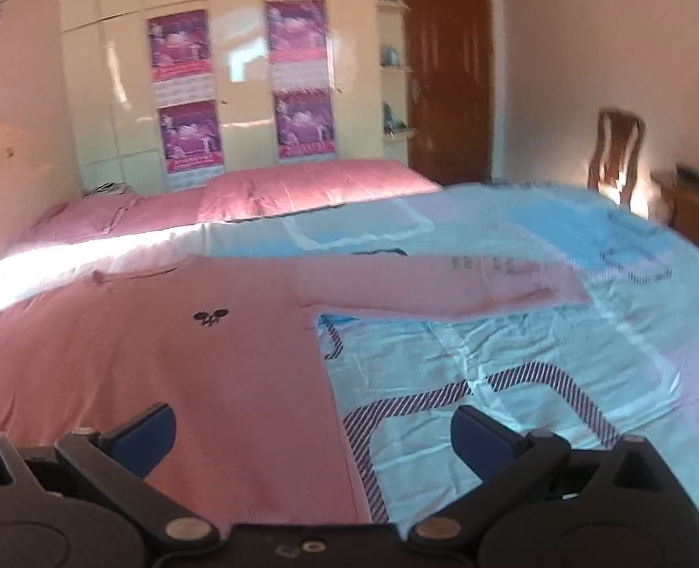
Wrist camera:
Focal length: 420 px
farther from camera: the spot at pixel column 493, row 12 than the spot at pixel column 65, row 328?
Yes.
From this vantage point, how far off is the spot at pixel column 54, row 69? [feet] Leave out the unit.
6
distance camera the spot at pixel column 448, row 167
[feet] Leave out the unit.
12
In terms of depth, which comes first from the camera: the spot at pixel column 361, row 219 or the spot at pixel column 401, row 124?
spot at pixel column 361, row 219
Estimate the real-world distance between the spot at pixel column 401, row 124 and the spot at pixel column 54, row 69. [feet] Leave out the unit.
9
